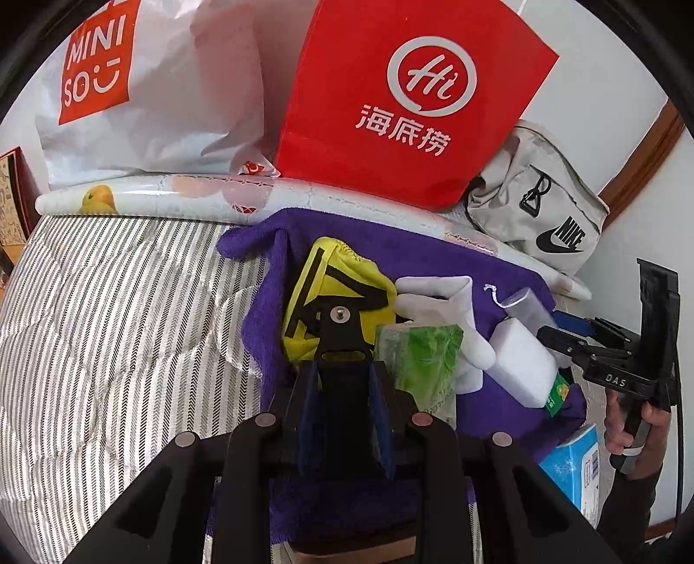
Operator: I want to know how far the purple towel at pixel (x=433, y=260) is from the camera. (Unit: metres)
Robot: Approx. 0.234m
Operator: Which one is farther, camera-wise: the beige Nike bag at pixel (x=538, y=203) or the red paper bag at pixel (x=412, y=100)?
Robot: The beige Nike bag
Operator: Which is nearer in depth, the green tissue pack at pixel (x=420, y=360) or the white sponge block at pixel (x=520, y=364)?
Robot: The green tissue pack
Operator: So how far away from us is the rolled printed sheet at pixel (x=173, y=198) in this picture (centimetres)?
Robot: Approx. 16.6cm
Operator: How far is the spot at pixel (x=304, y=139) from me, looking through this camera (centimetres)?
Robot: Approx. 22.3cm
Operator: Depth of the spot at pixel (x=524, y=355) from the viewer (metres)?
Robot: Approx. 0.192m
